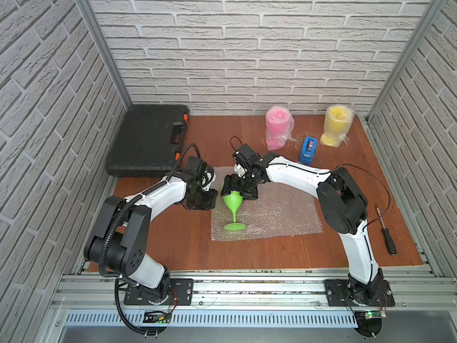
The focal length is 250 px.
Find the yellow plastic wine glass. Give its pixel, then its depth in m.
(336, 124), 0.992 m
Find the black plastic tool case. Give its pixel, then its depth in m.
(147, 142), 1.030 m
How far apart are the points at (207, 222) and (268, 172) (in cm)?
35.9
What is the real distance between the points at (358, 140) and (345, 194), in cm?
64.5
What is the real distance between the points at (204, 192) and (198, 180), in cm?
4.9
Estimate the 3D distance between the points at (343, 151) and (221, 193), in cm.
58.8
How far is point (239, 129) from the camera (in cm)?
117.6
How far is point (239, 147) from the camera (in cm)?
78.9
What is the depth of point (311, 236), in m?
0.872
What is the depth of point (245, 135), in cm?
115.4
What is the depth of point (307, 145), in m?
1.065
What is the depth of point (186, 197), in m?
0.672
